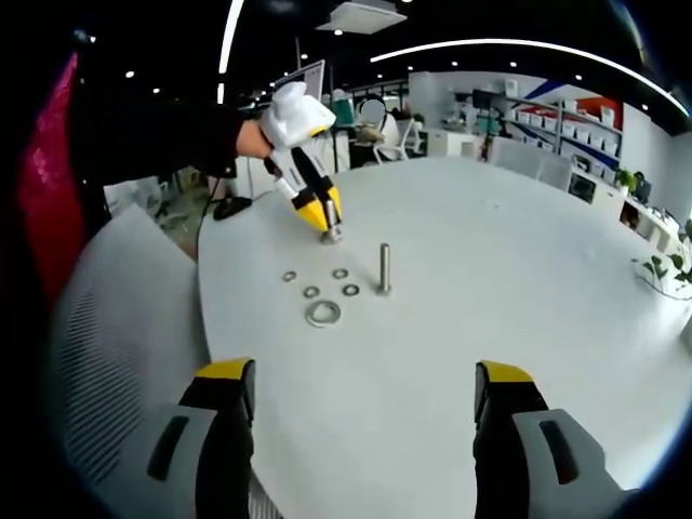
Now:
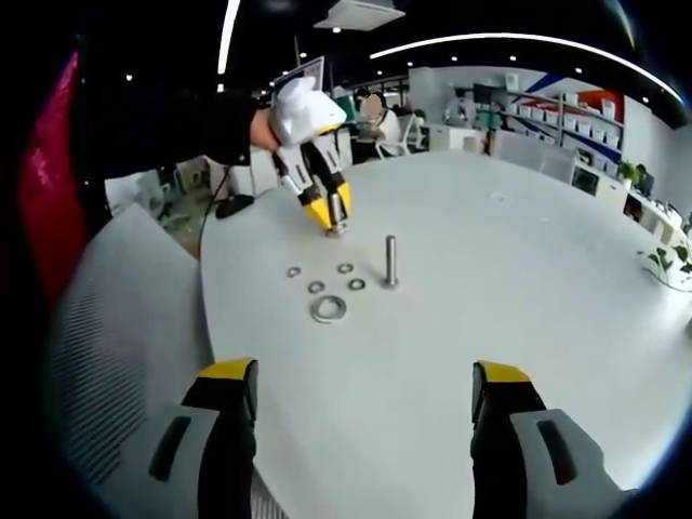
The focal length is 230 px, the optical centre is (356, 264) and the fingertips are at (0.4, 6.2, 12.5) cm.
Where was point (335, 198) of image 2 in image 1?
[330, 203]
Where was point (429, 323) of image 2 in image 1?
[421, 329]
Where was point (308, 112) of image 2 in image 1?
[301, 117]
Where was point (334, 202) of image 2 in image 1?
[329, 207]
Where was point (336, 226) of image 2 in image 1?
[331, 231]
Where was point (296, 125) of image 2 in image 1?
[290, 128]
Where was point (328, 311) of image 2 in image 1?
[322, 316]
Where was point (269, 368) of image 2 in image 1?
[266, 369]
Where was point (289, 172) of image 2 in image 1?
[283, 175]
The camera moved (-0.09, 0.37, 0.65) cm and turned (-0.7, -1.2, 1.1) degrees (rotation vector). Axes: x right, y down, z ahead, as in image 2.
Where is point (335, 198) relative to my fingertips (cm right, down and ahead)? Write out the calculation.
In image 1: (330, 203)
Lens distortion: small
With the camera's turn undone = (330, 203) rotated by (0.7, 1.2, -1.1) degrees = (334, 201)
Parallax in y = 201 − 198 = 3 px, too small to triangulate
Depth by eye ≈ 31.2 cm
Right of the camera ≈ -2.9 cm
Down from the camera ≈ -9.2 cm
Offset = (right, down, depth) − fingertips = (-2.9, -9.2, 31.2) − (0.4, 6.2, 12.5) = (-3.3, -15.4, 18.7) cm
Between the fingers? no
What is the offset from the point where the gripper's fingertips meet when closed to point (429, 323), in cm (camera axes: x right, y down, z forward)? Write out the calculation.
In image 1: (421, 329)
Lens distortion: small
With the camera's turn undone = (421, 329) rotated by (0.7, 1.2, -1.1) degrees = (427, 325)
Parallax in x = 427 − 429 = -2 px, too small to triangulate
Depth by eye ≈ 20.0 cm
Right of the camera ≈ 6.8 cm
Down from the camera ≈ 5.5 cm
Offset = (right, down, depth) − fingertips = (6.8, 5.5, 20.0) − (0.4, 6.2, 12.5) = (6.4, -0.7, 7.5) cm
Between the fingers? no
